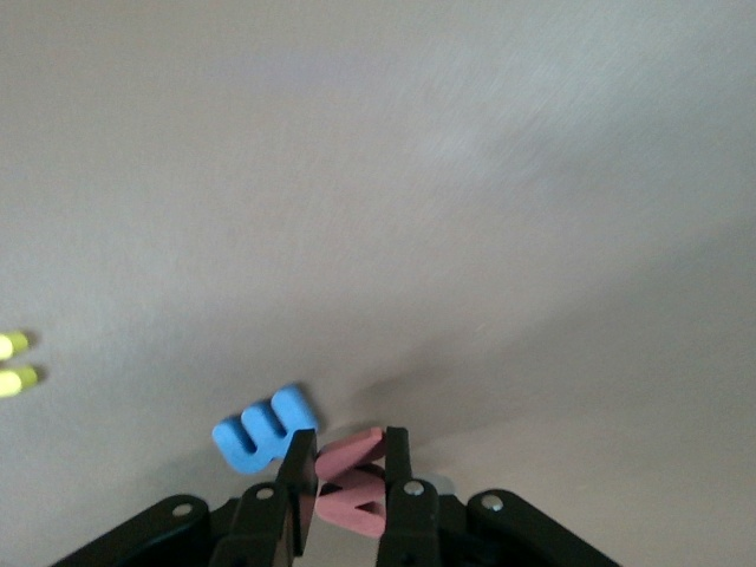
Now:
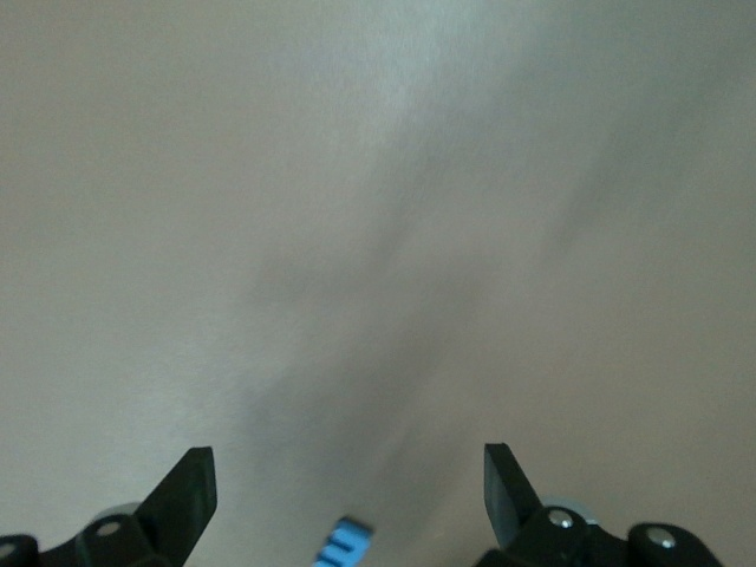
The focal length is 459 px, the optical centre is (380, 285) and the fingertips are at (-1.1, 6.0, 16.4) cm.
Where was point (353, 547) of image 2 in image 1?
[287, 430]
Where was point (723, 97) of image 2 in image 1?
out of view
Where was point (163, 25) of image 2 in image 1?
out of view
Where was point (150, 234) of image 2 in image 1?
out of view
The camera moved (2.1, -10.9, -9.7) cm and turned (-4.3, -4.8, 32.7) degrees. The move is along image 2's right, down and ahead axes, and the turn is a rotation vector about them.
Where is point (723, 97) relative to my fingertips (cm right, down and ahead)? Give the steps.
Match in image 1: out of view, so can't triangulate
Depth ≈ 24.2 cm
Right of the camera ≈ 18.3 cm
Down from the camera ≈ -10.0 cm
From the fingertips = (right, down, depth) - fingertips = (18.3, -10.0, 24.2) - (-1.1, 6.0, 16.4) = (19.4, -16.0, 7.8) cm
Between the fingers? no
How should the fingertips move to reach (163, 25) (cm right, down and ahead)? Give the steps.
Match in image 1: out of view, so can't triangulate
Depth ≈ 23.5 cm
Right of the camera ≈ -11.3 cm
Down from the camera ≈ -13.5 cm
From the fingertips = (right, down, depth) - fingertips = (-11.3, -13.5, 23.5) - (-1.1, 6.0, 16.4) = (-10.2, -19.5, 7.1) cm
Between the fingers? no
